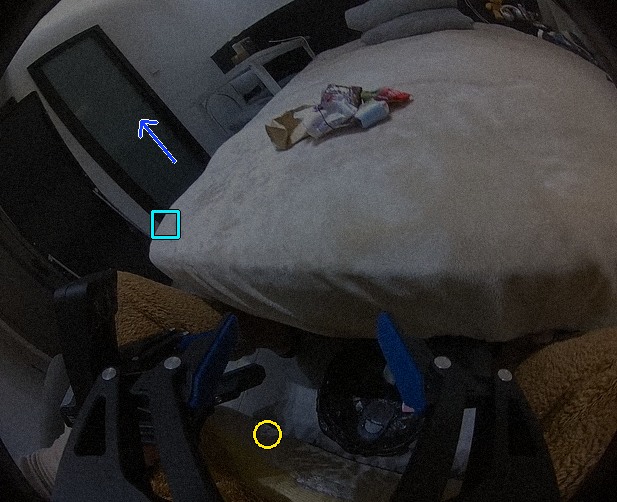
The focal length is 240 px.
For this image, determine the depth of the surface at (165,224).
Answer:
449 mm
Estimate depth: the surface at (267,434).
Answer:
363 mm
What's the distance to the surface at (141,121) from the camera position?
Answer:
1164 mm
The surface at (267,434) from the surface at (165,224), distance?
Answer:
484 mm
